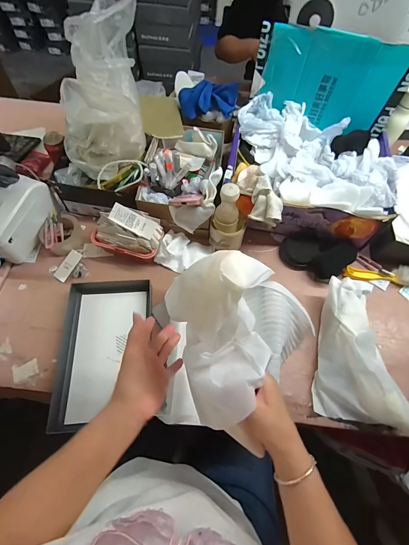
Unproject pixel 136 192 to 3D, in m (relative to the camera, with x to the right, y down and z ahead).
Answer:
(-0.164, -0.194, 0.671)

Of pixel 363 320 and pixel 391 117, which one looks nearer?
pixel 363 320

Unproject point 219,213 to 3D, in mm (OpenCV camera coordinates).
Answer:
(36, -139, 653)

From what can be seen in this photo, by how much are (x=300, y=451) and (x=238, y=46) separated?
123.0 cm

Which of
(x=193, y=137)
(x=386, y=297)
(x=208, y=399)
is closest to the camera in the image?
(x=208, y=399)

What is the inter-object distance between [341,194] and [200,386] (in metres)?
0.532

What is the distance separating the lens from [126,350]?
358 mm

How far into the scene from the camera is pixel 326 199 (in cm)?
63.8

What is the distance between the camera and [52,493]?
308mm

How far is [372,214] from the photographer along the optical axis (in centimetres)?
62.5

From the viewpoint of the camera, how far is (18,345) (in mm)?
603

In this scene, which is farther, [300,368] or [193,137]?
[193,137]

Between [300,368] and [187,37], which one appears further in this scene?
[187,37]

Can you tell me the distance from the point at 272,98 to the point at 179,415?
767mm

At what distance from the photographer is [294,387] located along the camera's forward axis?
58.9 cm

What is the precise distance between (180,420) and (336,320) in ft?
1.201

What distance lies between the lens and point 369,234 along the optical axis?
675 mm

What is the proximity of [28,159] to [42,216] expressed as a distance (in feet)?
0.817

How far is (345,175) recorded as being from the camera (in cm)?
65.2

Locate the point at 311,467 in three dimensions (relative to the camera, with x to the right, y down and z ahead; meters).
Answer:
(0.130, 0.237, 0.337)

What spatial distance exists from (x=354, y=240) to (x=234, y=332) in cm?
52.4

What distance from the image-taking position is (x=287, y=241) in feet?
2.305

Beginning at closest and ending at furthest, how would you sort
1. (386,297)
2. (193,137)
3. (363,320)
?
1. (363,320)
2. (386,297)
3. (193,137)
